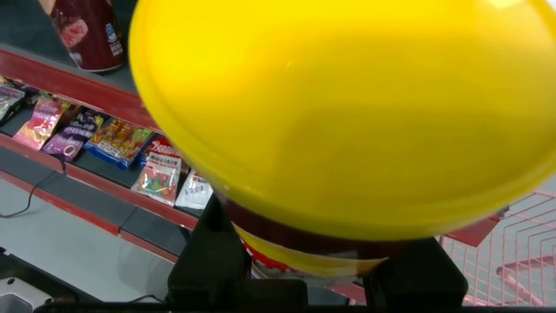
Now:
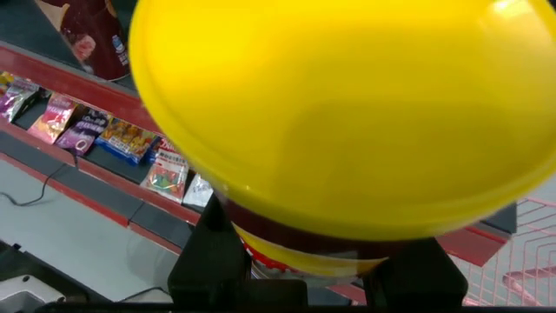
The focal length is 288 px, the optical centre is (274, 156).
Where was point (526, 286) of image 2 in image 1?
[520, 276]
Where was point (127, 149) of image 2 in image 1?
[117, 154]
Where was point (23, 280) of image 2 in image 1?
[7, 282]
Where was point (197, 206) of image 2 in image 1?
[190, 208]
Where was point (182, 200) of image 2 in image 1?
[175, 203]
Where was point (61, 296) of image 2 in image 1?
[48, 297]
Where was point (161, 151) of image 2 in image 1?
[152, 154]
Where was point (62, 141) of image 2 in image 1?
[49, 147]
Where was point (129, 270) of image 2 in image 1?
[120, 280]
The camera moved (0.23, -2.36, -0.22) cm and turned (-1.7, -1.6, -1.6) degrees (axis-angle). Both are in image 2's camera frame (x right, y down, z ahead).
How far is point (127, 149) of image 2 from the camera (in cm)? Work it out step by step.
Match in image 1: (117, 154)
Lens distortion: small
With the camera's turn undone = (117, 154) rotated by (1.7, 1.6, 1.6) degrees = (127, 141)
Parallax in y = 141 − 149 = -8 px, too small to triangulate
Depth ≈ 78.5 cm
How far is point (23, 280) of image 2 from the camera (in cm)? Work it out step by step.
Match in image 1: (7, 282)
Lens distortion: small
With the camera's turn undone = (7, 282) rotated by (1.7, 1.6, 1.6) degrees = (21, 262)
Parallax in y = 262 − 280 = -18 px
Pixels from centre = 262 − 156 = 106 px
Depth = (focal length × move down − pixels from centre × move ahead) ÷ parallax = (288 × (-2.36) − 106 × (-0.22)) ÷ (-18) = (-679.68 − (-23.32)) ÷ (-18) = -656.36 ÷ (-18) = 36.5 cm
